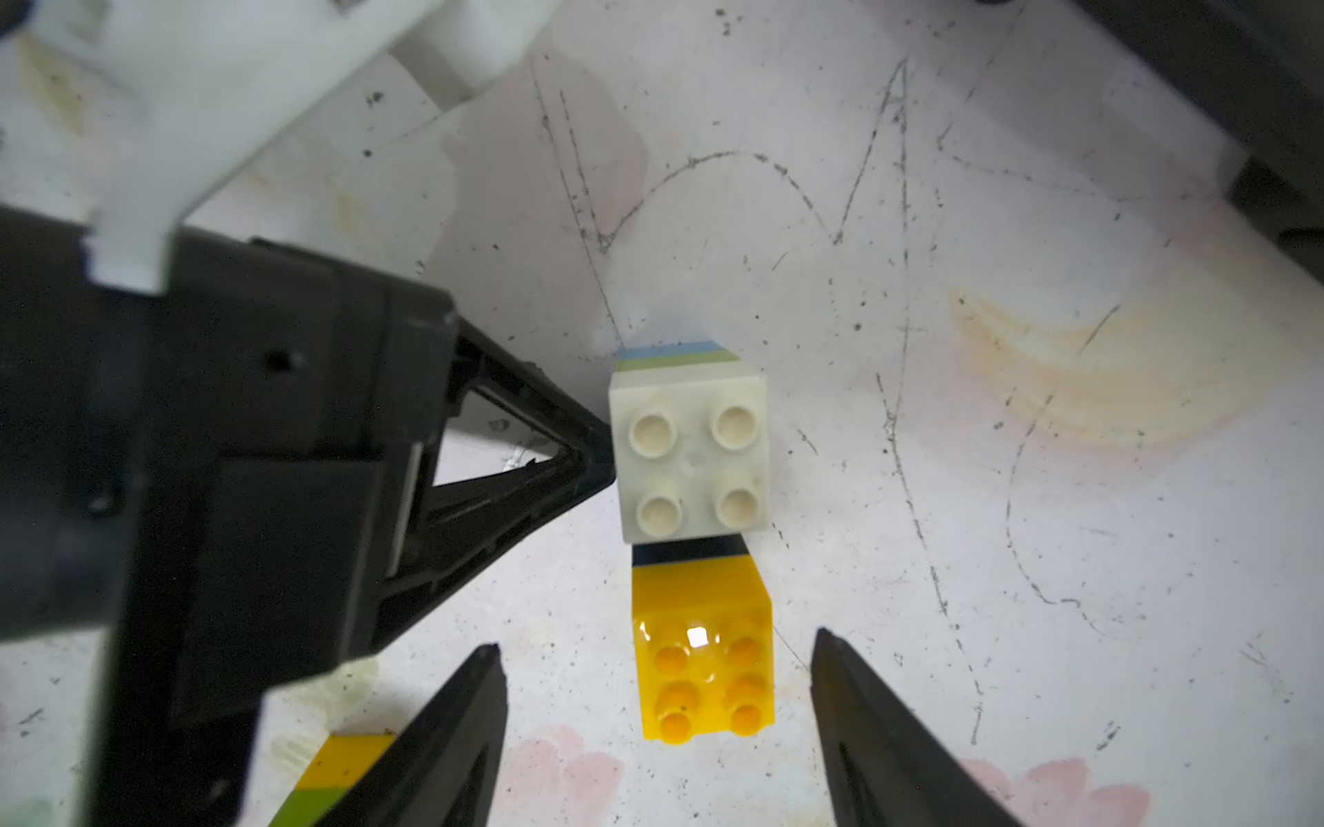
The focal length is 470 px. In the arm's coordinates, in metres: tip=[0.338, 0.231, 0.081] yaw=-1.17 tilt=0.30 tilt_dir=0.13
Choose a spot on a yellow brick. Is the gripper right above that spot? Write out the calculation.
Yellow brick: at (705, 688)
Going straight down, the gripper lands at: (655, 647)
Offset right in the image ≈ 0.012 m
Offset up in the image ≈ -0.010 m
Image right, in the arm's axes = (cos(yaw), sin(yaw)) = (cos(-1.17), sin(-1.17)) = (0.390, -0.921)
Image up, in the arm's axes = (-sin(yaw), cos(yaw)) = (0.921, 0.390)
Move = offset right × image right + offset up × image up = 0.012 × (0.390, -0.921) + (-0.010) × (0.921, 0.390) = (-0.005, -0.015) m
New position = tip + move = (0.338, 0.231) + (-0.005, -0.015) = (0.333, 0.216) m
Length of the move = √((-0.005)² + (-0.015)²) = 0.016 m
Lined up (within 0.02 m)? 0.016 < 0.02, so yes
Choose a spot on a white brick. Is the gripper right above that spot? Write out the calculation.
White brick: at (691, 458)
Going straight down, the gripper lands at: (655, 647)
Offset right in the image ≈ 0.007 m
Offset up in the image ≈ 0.040 m
Image right, in the arm's axes = (cos(yaw), sin(yaw)) = (cos(-1.17), sin(-1.17)) = (0.390, -0.921)
Image up, in the arm's axes = (-sin(yaw), cos(yaw)) = (0.921, 0.390)
Move = offset right × image right + offset up × image up = 0.007 × (0.390, -0.921) + 0.040 × (0.921, 0.390) = (0.040, 0.009) m
New position = tip + move = (0.338, 0.231) + (0.040, 0.009) = (0.378, 0.240) m
Length of the move = √(0.040² + 0.009²) = 0.041 m
Lined up (within 0.02 m)? 0.041 ≥ 0.02, so no
